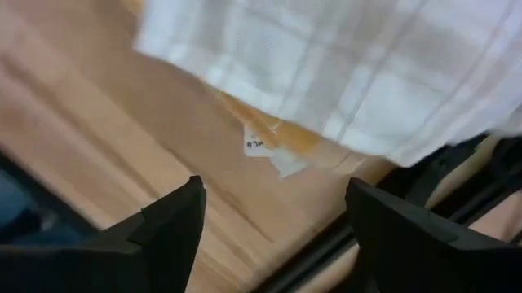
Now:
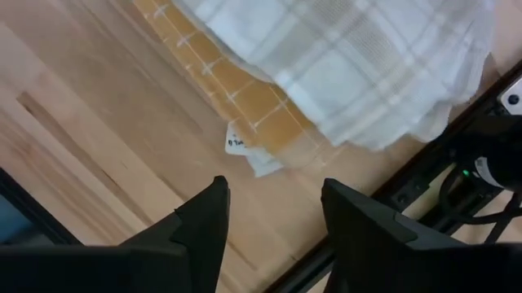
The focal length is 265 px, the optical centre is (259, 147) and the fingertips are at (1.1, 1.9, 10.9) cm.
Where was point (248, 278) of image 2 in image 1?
[263, 250]
